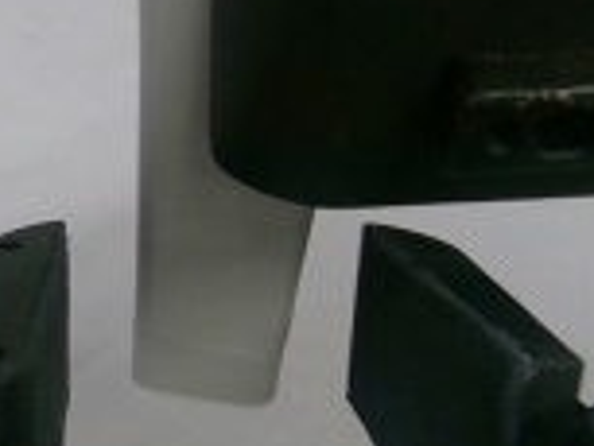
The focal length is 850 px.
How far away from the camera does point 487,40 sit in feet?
0.238

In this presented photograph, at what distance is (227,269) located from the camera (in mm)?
101

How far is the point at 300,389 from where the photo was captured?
0.236 meters

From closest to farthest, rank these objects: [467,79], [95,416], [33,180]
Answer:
[467,79], [95,416], [33,180]

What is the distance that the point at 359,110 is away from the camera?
0.244ft

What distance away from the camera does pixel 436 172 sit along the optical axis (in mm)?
80

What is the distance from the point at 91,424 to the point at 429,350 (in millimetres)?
131

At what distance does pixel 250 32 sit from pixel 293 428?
16.9 centimetres

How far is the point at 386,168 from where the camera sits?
7.9 centimetres

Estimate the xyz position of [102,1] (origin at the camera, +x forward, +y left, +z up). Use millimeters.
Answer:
(321, 75, 84)

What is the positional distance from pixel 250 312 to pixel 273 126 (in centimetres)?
3.6

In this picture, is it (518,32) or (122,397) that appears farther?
(122,397)

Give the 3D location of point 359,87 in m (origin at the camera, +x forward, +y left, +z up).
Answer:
(0.073, -0.005, 0.011)

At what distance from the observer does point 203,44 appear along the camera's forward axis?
0.270 feet

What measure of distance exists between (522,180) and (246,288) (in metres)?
0.037

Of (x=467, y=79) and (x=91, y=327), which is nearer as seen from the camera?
(x=467, y=79)

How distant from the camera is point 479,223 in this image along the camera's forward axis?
0.330 metres

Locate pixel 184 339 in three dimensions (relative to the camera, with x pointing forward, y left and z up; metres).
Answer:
(0.107, 0.015, -0.015)

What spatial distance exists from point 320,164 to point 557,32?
2.2 centimetres

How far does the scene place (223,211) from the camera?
96 millimetres

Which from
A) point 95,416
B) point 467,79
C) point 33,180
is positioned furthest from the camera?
point 33,180

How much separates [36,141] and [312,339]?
0.340 ft

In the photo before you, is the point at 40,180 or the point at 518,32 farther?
the point at 40,180
